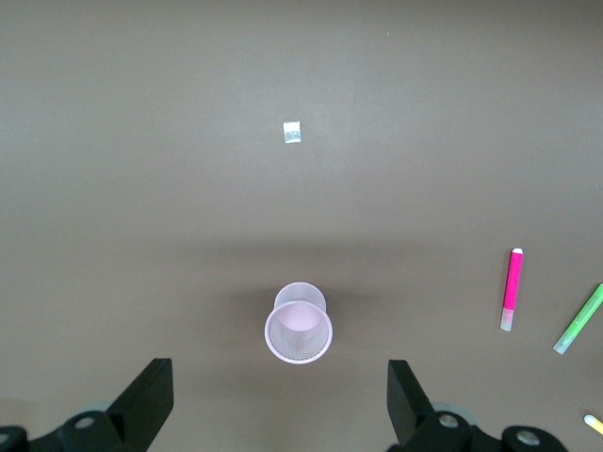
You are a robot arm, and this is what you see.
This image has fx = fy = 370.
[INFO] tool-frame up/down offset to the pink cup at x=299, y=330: 5.1 inches down
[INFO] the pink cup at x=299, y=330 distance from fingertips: 16.6 inches
